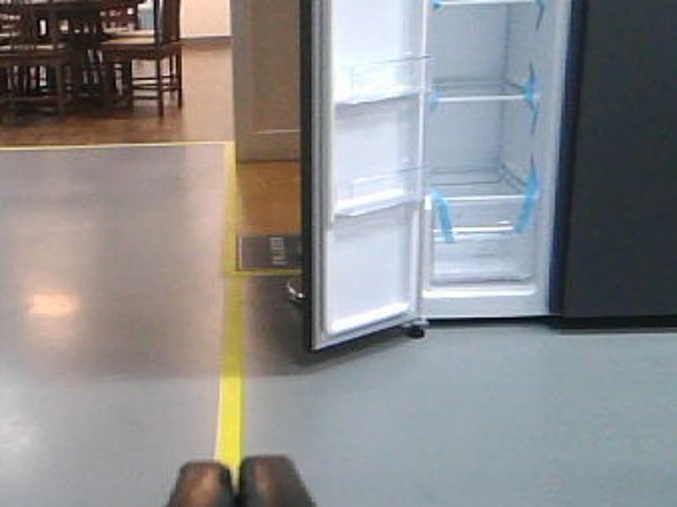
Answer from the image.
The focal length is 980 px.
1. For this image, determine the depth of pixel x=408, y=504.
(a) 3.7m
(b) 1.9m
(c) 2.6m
b
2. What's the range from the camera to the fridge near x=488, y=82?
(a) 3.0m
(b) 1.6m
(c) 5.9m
a
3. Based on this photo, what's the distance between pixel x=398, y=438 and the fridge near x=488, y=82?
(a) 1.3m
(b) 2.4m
a
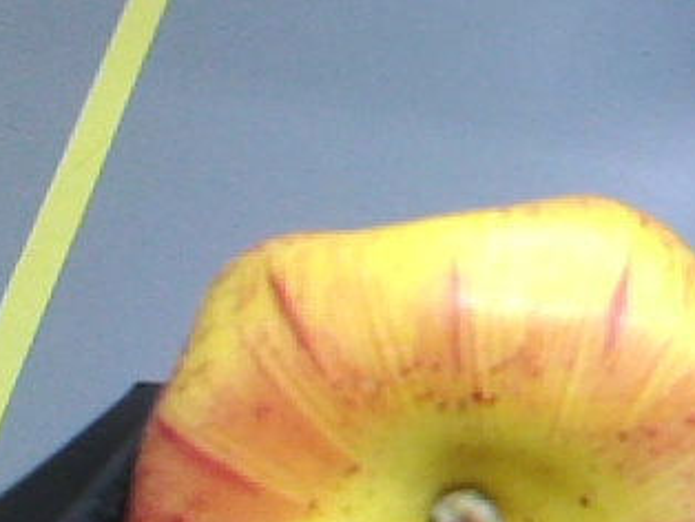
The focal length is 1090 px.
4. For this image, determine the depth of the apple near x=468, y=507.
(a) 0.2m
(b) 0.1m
b
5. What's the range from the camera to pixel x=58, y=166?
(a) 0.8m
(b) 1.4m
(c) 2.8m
b
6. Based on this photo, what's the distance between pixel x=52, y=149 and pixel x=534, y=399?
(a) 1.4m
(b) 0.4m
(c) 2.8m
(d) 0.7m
a
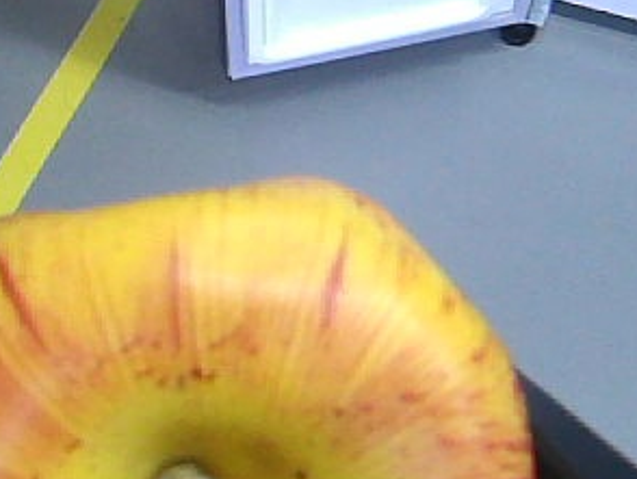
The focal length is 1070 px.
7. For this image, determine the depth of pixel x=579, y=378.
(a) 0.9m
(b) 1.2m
b
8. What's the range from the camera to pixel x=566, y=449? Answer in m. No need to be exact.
0.1m
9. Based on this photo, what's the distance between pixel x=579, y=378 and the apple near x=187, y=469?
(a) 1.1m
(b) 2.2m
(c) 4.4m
a
